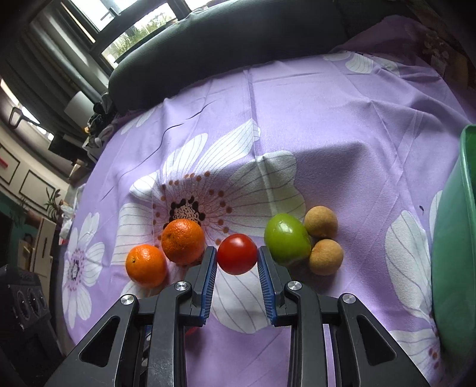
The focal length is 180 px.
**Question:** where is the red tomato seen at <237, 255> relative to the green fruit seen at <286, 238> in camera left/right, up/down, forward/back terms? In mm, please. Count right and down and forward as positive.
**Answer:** [-33, 9, -8]

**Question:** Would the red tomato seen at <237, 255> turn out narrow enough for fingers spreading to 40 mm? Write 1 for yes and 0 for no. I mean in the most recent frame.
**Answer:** 1

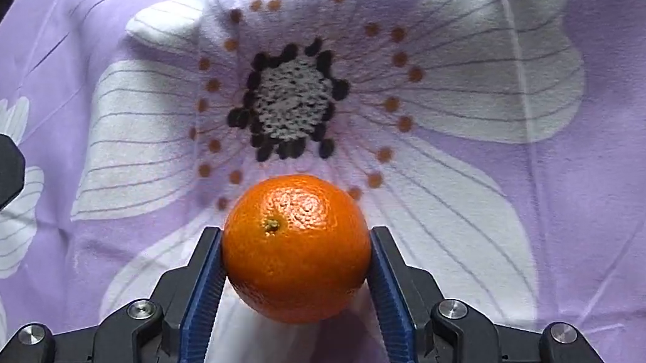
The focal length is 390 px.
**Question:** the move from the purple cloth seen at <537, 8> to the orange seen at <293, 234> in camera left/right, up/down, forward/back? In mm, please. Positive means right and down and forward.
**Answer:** [-91, 74, -19]

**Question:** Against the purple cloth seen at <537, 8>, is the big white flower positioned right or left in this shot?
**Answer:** left

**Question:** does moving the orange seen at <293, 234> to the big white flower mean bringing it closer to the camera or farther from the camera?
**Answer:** farther

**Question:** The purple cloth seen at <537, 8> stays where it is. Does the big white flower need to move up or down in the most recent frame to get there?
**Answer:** up

